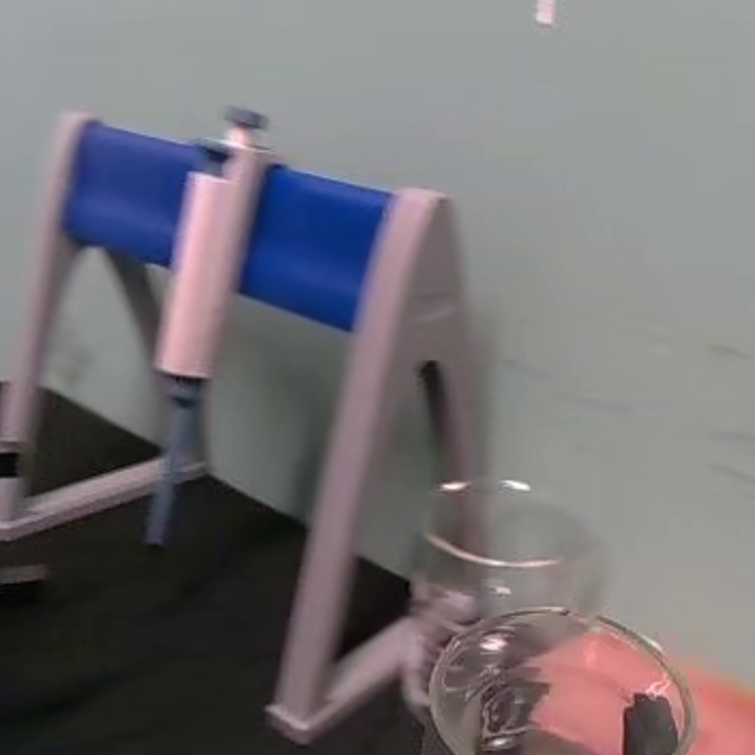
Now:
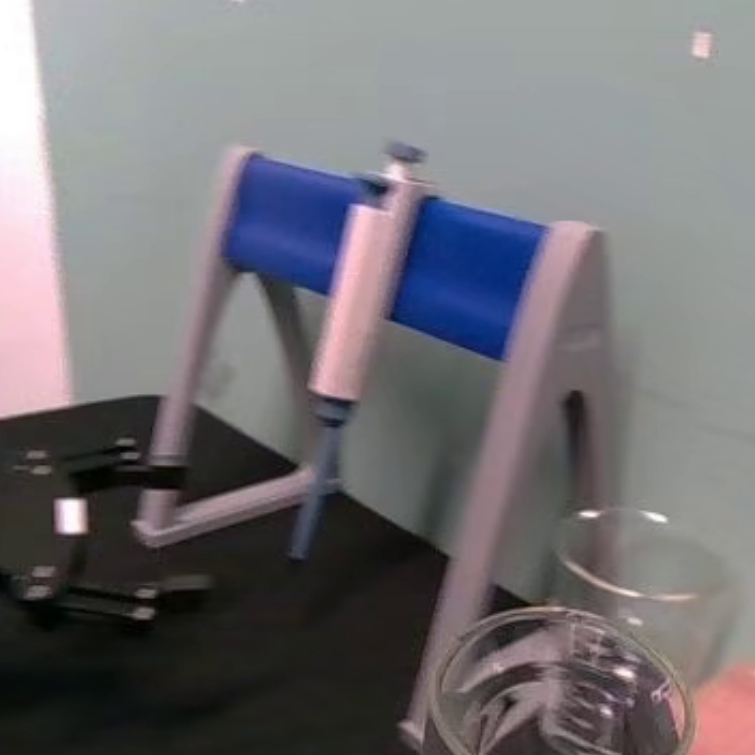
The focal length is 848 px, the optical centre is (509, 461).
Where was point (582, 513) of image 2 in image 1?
[446, 485]
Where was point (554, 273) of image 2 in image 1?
[401, 241]
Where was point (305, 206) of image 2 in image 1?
[145, 176]
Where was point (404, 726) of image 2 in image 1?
[271, 709]
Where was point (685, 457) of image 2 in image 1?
[546, 426]
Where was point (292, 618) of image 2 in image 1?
[154, 607]
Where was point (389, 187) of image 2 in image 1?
[230, 154]
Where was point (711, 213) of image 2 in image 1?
[560, 182]
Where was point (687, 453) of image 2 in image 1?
[548, 422]
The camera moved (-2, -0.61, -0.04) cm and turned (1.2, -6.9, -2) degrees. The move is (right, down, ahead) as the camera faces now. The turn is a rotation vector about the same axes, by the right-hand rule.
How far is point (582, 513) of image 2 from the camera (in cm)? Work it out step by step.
Match in image 1: (446, 485)
Lens distortion: small
With the camera's turn undone = (446, 485) rotated by (-1.2, 6.9, 2) degrees = (547, 502)
Disparity in x = 547 - 582 = -35 px
Pixels from centre = 547 - 509 = 38 px
Depth = (focal length × move right - pixels from centre × move ahead) / disparity = (848 × (-2) - 38 × (-0.04)) / (-35) = (-1696 - (-1.52)) / (-35) = -1694.48 / (-35) = 48.4 cm
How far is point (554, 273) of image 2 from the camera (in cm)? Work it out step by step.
Match in image 1: (401, 241)
Lens distortion: small
With the camera's turn undone = (401, 241) rotated by (-1.2, 6.9, 2) degrees = (511, 260)
Disparity in x = 511 - 554 = -43 px
Pixels from centre = 511 - 509 = 2 px
Depth = (focal length × move right - pixels from centre × move ahead) / disparity = (848 × (-2) - 2 × (-0.04)) / (-43) = (-1696 - (-0.08)) / (-43) = -1695.92 / (-43) = 39.4 cm
